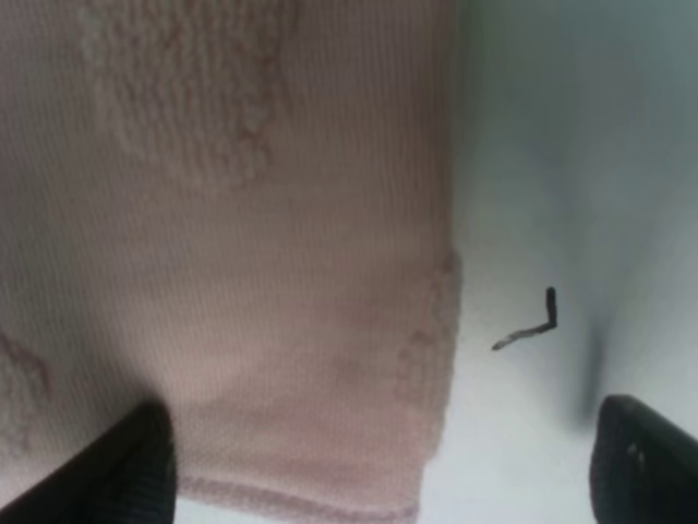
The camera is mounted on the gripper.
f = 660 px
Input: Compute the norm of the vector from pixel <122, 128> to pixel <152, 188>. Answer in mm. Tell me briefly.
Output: The vector from pixel <122, 128> to pixel <152, 188> has a length of 10 mm.
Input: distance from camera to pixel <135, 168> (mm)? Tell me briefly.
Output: From where the picture was taken, pixel <135, 168> is about 104 mm away.
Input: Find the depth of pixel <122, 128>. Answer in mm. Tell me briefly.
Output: The camera is separated from pixel <122, 128> by 102 mm.
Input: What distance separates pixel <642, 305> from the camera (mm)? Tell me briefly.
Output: Relative to the camera, pixel <642, 305> sits at a depth of 116 mm.
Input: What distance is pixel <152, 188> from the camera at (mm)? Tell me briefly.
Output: Pixel <152, 188> has a depth from the camera of 106 mm.
